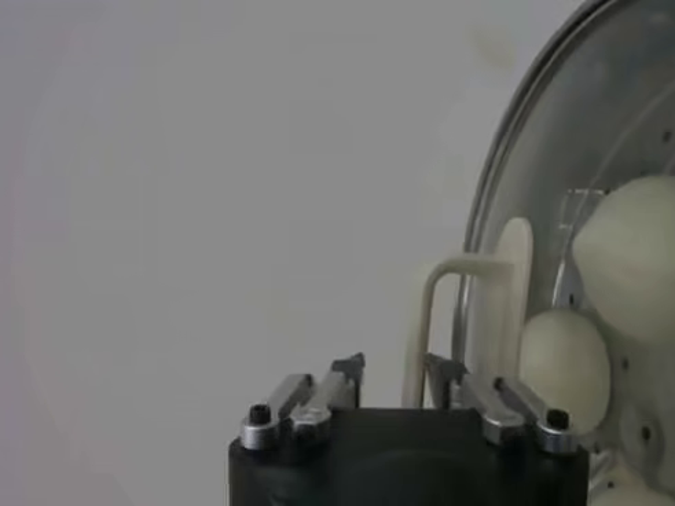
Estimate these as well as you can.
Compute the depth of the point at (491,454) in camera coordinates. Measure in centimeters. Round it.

~14 centimeters

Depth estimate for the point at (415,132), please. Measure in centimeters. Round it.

~49 centimeters

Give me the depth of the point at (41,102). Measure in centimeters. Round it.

~49 centimeters

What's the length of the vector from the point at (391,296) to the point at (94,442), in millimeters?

~327 millimeters

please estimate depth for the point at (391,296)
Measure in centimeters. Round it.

~48 centimeters

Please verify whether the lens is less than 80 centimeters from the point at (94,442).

yes

